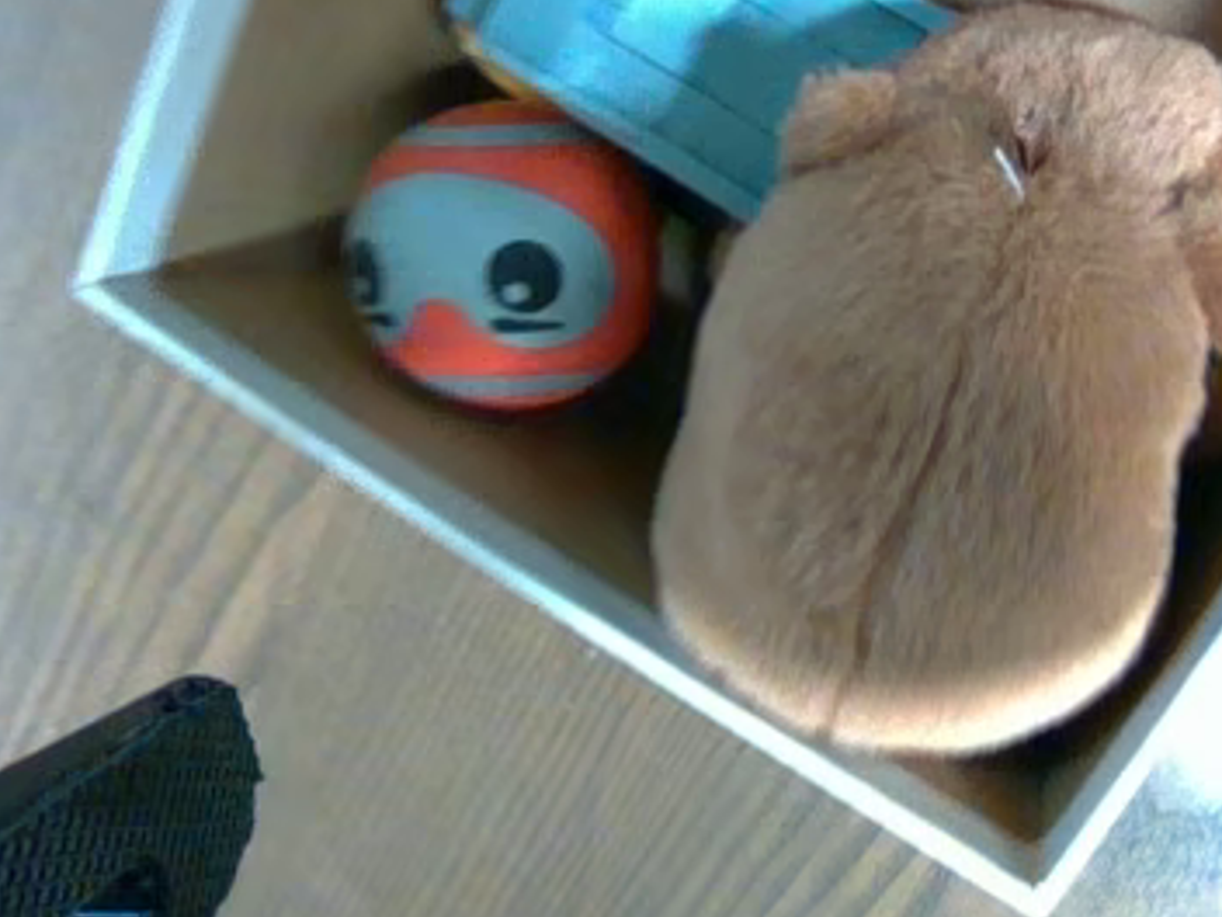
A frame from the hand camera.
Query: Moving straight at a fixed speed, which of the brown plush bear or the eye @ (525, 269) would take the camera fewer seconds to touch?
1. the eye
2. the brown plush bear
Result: 2
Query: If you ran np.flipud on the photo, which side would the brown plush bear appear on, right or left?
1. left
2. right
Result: 2
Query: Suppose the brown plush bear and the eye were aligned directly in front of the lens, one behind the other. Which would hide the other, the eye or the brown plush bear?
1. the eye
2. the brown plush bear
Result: 2
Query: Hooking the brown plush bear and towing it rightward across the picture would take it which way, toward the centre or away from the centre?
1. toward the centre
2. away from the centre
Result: 2
